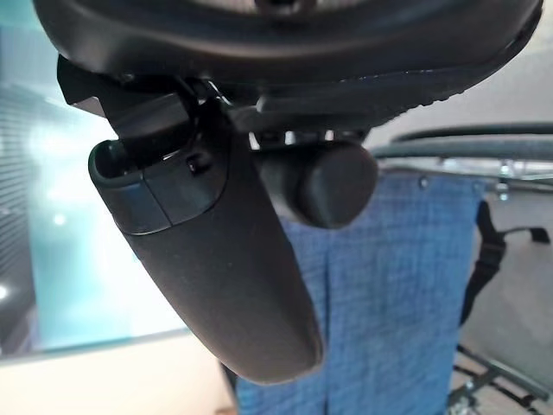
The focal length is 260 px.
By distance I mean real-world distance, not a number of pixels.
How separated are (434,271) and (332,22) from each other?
0.47 metres

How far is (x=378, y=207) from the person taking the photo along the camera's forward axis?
353 mm

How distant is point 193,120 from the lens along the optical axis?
0.182 ft

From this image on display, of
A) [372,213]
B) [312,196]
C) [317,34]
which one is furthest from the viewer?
[372,213]

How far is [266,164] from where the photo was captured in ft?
0.34

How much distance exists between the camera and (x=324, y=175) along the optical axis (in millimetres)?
92

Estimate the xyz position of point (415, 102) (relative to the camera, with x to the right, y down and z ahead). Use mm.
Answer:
(32, -26, 60)

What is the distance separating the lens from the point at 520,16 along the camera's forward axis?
46 mm

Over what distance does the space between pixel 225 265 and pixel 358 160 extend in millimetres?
60

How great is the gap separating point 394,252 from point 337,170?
32.8cm

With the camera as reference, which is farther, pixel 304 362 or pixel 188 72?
pixel 304 362

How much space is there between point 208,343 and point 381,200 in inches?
13.00

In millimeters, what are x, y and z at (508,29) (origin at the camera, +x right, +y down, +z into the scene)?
(42, -34, 46)

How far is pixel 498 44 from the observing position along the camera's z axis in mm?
48

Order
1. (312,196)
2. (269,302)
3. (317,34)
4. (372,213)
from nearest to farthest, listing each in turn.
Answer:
(317,34) < (269,302) < (312,196) < (372,213)

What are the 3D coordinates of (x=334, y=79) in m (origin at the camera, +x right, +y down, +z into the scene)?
(0.011, -0.026, 0.050)

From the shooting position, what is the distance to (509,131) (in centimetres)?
37.4

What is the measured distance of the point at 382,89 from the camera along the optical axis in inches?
2.10

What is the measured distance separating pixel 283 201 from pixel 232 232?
44 mm

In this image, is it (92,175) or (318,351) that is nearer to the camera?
(92,175)

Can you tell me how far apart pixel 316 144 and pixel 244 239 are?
0.05 metres

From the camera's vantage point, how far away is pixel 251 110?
71mm

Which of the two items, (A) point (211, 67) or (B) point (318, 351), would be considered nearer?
(A) point (211, 67)
